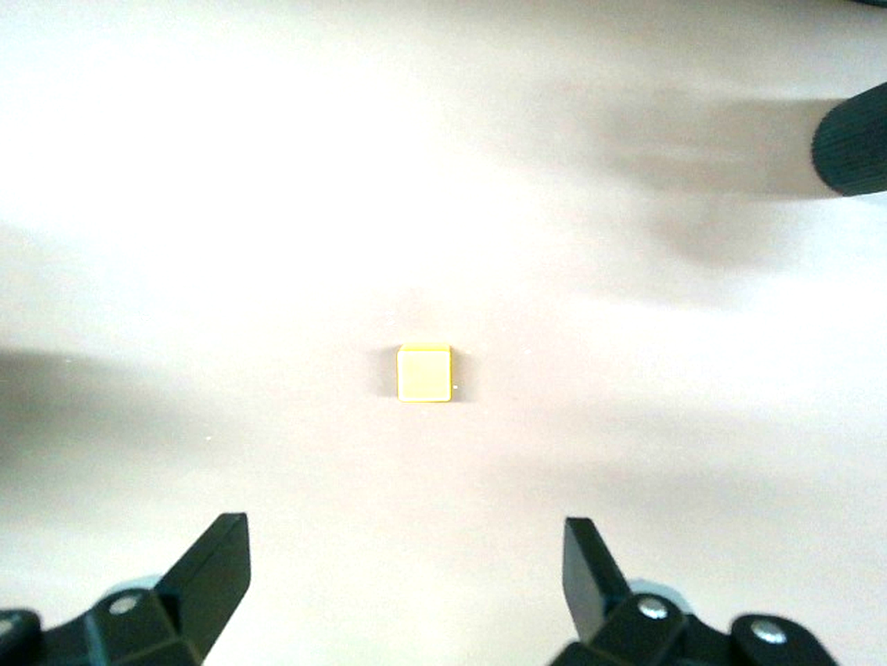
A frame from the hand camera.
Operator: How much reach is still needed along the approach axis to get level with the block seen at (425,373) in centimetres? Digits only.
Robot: 36.6
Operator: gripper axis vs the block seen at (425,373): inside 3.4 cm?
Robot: yes
